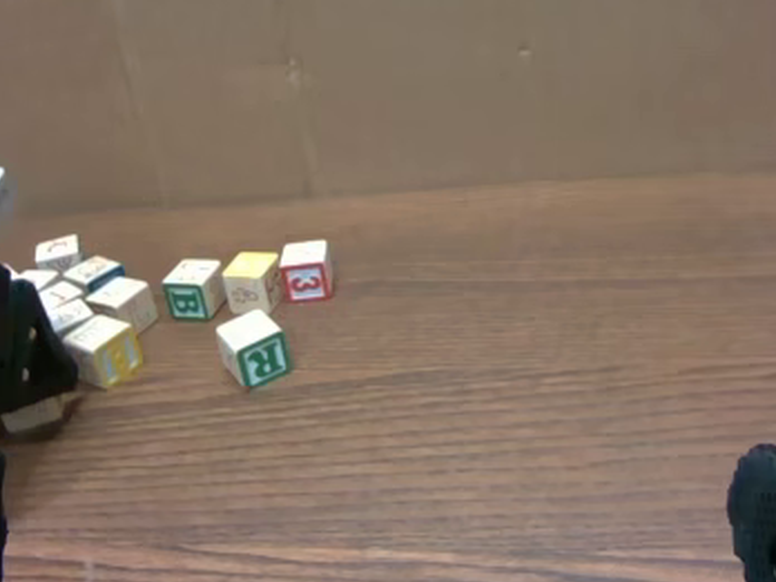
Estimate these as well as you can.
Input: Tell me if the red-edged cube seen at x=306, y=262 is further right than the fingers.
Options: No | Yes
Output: No
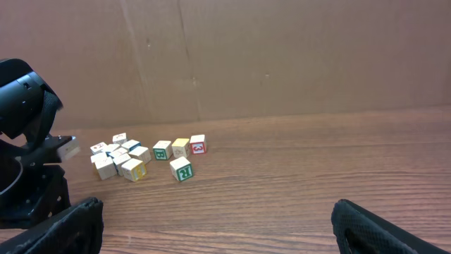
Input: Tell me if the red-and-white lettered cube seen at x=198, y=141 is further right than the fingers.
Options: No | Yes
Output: No
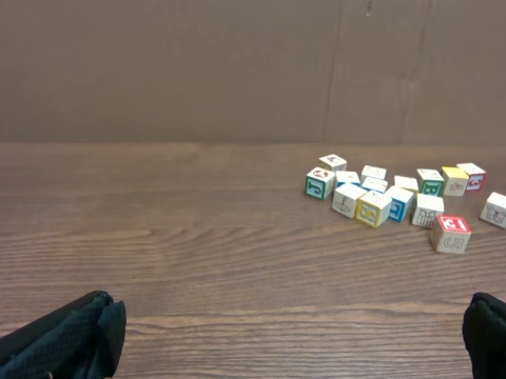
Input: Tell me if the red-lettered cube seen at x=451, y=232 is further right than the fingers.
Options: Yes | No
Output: Yes
